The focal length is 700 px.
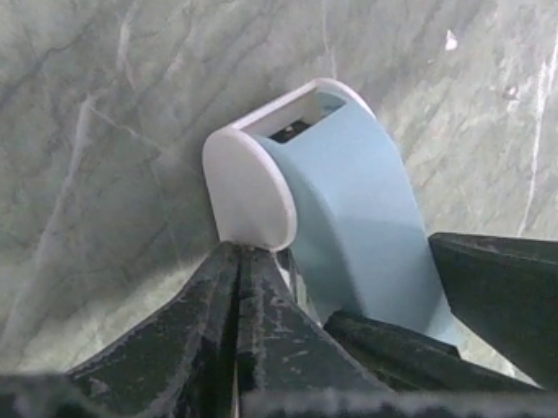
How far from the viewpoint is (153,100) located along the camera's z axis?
0.432 ft

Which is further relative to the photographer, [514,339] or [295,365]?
[514,339]

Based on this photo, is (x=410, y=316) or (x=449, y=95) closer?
(x=410, y=316)

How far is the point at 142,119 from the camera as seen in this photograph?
0.132 m

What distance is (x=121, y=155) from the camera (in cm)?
13.2

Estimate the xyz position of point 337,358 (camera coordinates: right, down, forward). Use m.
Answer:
(0.007, 0.018, 0.085)

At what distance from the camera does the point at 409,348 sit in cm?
11.8

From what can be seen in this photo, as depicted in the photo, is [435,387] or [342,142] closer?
[435,387]

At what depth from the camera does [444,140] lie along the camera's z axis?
196 millimetres

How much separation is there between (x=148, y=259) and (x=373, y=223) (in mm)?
48

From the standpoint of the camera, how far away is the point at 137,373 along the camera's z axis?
3.06 inches

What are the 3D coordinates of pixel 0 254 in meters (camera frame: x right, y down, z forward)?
(-0.049, 0.008, 0.124)

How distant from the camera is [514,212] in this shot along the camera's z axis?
0.780 ft

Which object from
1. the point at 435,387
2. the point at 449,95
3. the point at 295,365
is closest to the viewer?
the point at 295,365

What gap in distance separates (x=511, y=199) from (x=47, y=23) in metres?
0.168

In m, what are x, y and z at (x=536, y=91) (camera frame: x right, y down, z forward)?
(0.080, -0.036, 0.217)

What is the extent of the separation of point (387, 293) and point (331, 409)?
0.338ft

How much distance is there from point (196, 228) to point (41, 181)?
0.123ft

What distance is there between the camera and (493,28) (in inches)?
7.47

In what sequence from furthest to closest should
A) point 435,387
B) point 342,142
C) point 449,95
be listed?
point 449,95, point 342,142, point 435,387

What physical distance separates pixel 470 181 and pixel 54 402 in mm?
192

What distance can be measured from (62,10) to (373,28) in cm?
7.5

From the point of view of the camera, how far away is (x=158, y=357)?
8.4 centimetres
